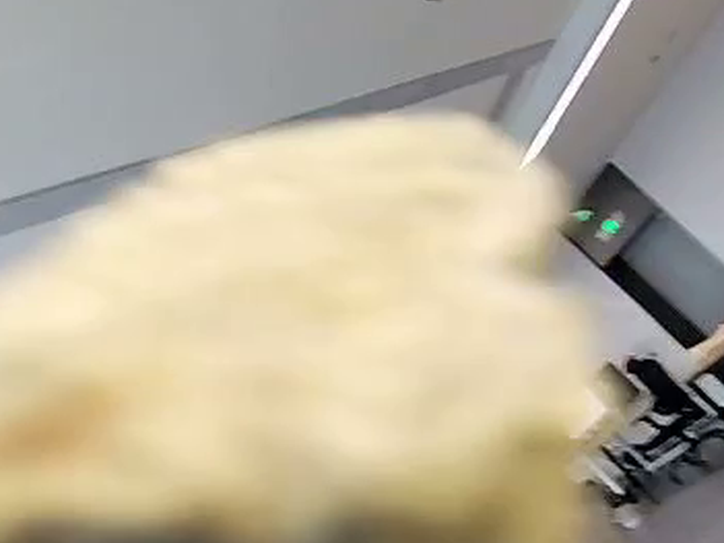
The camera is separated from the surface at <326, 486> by 3.8 centimeters.
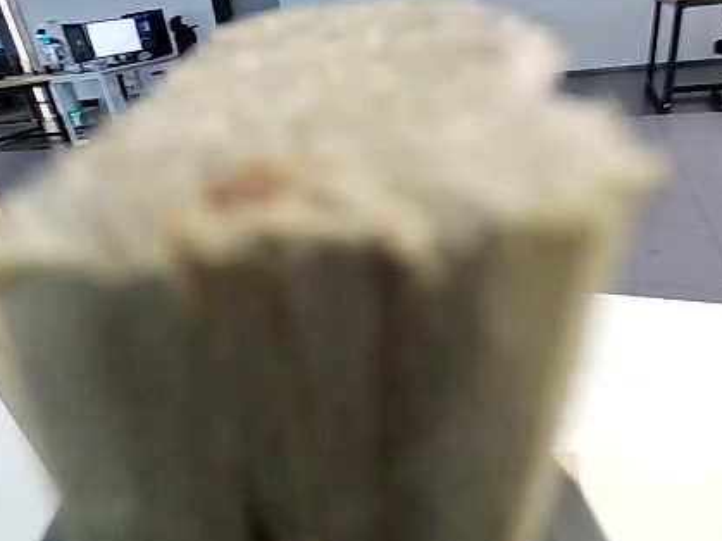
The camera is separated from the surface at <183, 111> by 6.0 centimeters.
